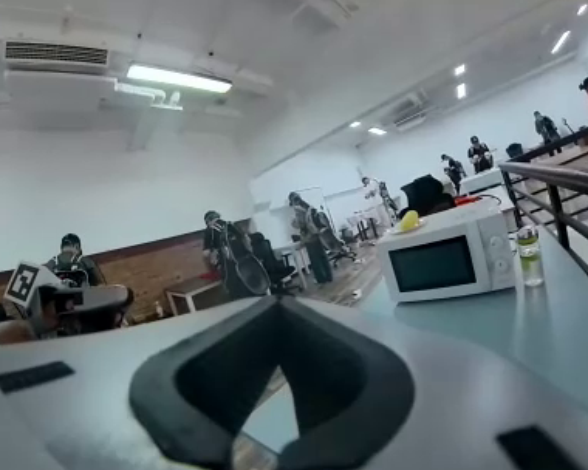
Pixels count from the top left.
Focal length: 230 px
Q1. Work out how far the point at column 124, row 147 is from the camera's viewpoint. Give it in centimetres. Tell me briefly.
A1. From the lens, the point at column 124, row 147 is about 262.0 cm away.

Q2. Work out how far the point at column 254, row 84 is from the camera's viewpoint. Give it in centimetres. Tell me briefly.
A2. From the lens, the point at column 254, row 84 is about 276.1 cm away.

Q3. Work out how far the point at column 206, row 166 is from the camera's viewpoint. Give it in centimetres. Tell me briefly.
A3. From the lens, the point at column 206, row 166 is about 351.5 cm away.

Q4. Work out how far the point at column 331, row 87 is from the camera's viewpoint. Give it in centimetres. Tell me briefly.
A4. From the lens, the point at column 331, row 87 is about 258.1 cm away.

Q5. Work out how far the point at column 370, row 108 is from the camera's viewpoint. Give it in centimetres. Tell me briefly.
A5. From the lens, the point at column 370, row 108 is about 240.7 cm away.

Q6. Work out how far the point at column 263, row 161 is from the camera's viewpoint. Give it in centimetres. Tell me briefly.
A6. From the lens, the point at column 263, row 161 is about 364.9 cm away.

